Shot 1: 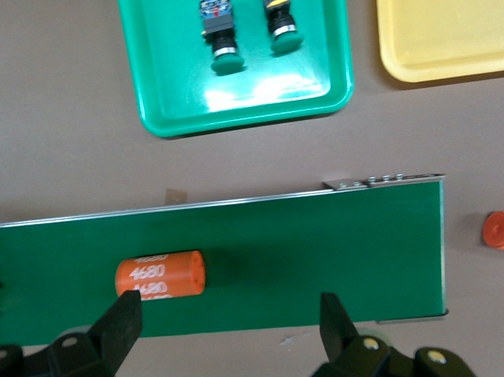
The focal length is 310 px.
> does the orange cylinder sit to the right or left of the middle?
left
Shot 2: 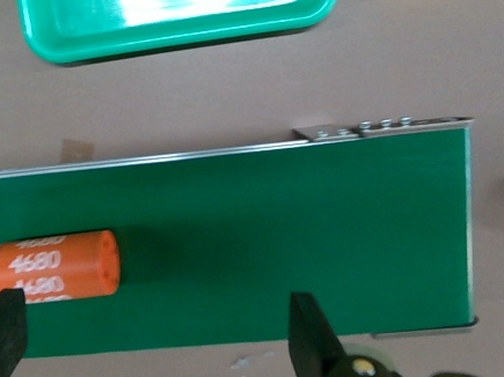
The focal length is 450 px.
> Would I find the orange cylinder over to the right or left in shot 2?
left
